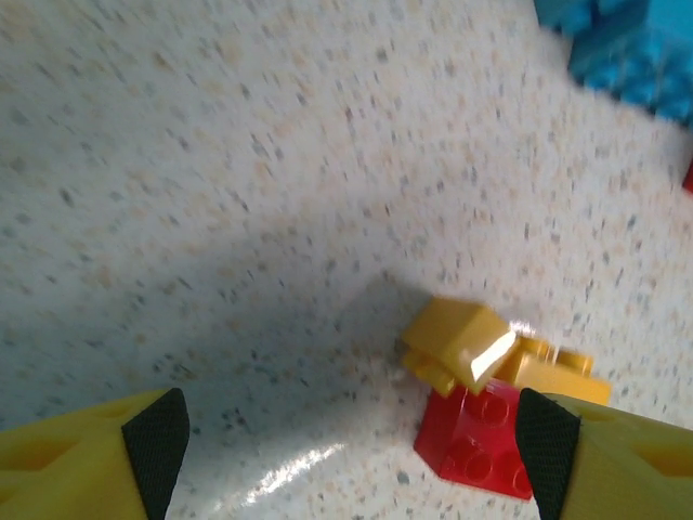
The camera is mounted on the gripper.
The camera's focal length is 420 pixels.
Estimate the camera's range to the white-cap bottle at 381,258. white-cap bottle not found
What distance is point 659,77 from the camera at? approximately 140 millimetres
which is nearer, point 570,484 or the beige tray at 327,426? can't see any beige tray
camera to point 547,65 distance pls approximately 150 millimetres
Find a small yellow brick and give the pixel. 460,341
